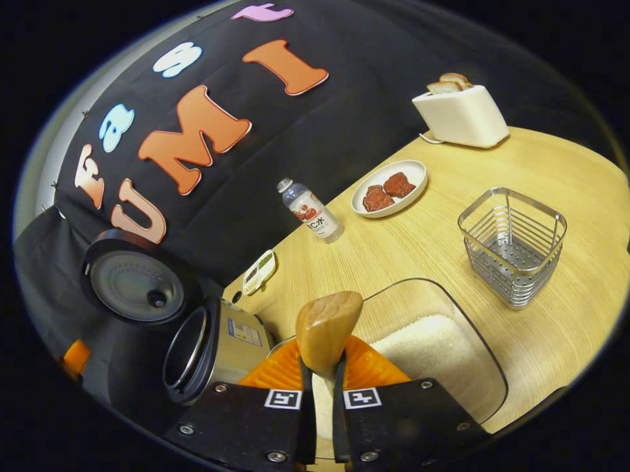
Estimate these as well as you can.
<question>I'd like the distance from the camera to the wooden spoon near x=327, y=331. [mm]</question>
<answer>88 mm</answer>
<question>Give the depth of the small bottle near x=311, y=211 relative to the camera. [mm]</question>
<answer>446 mm</answer>
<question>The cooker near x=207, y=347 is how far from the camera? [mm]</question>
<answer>202 mm</answer>
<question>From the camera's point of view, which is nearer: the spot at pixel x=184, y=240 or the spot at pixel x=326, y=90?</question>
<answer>the spot at pixel x=326, y=90</answer>
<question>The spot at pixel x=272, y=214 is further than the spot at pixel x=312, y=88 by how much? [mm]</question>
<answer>227 mm</answer>
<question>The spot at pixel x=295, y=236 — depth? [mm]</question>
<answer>671 mm</answer>
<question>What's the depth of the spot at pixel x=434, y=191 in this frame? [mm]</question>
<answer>357 mm</answer>
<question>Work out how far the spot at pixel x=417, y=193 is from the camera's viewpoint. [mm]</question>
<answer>362 mm</answer>
